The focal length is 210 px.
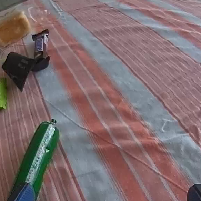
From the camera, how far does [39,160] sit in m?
0.163

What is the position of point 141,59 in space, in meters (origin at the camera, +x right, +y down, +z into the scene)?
(0.051, -0.054, 0.267)

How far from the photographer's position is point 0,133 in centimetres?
21.7

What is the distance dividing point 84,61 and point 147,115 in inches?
4.84

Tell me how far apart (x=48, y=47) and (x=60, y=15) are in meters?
0.133

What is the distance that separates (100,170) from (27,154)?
6.2 cm

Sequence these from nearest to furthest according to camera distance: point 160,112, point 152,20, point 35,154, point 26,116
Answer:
point 35,154 < point 160,112 < point 26,116 < point 152,20

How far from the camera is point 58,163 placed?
0.588ft

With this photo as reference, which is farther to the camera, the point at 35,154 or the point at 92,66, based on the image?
the point at 92,66

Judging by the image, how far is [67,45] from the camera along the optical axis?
0.322 meters

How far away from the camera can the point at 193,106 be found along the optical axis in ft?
0.657

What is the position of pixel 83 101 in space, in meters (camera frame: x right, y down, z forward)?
(-0.018, 0.001, 0.228)

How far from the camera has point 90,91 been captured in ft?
0.777

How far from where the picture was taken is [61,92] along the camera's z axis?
0.244 meters

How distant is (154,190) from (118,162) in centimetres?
3.8

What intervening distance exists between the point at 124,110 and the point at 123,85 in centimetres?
3.8

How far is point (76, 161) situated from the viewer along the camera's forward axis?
17.8 centimetres

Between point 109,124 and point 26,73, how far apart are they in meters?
0.123

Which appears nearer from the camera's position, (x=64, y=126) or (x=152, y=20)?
(x=64, y=126)

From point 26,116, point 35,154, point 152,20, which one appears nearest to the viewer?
point 35,154

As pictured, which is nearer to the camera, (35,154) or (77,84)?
(35,154)

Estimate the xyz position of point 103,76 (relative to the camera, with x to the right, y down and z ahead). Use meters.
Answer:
(0.003, -0.028, 0.253)

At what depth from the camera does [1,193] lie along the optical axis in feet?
0.538
